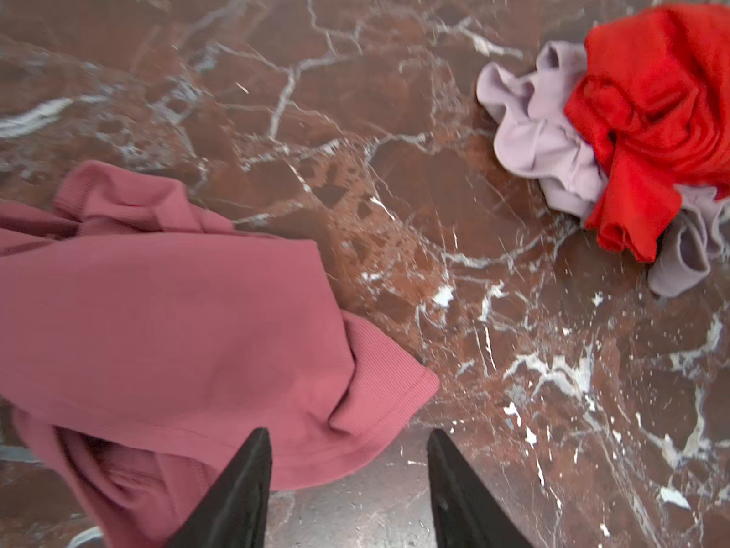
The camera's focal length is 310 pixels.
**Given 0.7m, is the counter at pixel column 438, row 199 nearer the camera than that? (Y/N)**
Y

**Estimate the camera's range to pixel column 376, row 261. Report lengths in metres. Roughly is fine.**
0.27

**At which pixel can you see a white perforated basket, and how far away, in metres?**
white perforated basket not visible

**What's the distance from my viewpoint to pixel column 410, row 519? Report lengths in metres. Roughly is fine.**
0.22

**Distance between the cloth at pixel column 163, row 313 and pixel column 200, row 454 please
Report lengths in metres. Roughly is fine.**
0.08

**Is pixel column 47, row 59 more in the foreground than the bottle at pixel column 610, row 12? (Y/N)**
no bottle visible

